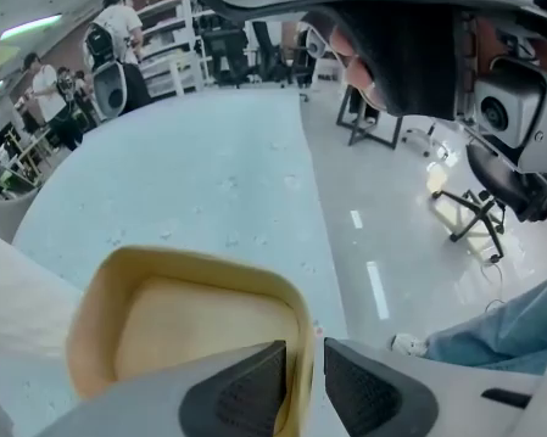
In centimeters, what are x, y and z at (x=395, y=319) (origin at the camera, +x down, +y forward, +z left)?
(44.0, 63.3, -54.0)

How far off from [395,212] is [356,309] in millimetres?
684

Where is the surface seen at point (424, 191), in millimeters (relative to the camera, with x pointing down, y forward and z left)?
(-240, 1109, -1093)

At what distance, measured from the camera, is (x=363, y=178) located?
4.040ft

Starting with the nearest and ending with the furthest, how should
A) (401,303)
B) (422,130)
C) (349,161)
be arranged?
(401,303) < (349,161) < (422,130)

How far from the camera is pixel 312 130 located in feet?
5.648

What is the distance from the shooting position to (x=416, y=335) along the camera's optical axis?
0.572 meters

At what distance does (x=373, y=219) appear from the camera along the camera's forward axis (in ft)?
3.274

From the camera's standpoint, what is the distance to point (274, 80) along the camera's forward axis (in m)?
1.998

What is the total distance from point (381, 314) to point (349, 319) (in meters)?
0.160

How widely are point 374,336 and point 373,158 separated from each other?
1324 mm

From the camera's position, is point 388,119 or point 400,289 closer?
point 400,289

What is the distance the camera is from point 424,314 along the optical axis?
61.8cm

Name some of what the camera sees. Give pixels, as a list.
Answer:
- container (177, 323)
- table (184, 169)

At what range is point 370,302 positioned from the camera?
27.66 inches

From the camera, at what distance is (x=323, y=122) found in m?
1.840

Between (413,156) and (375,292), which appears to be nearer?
(375,292)

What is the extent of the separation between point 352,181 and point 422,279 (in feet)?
2.530
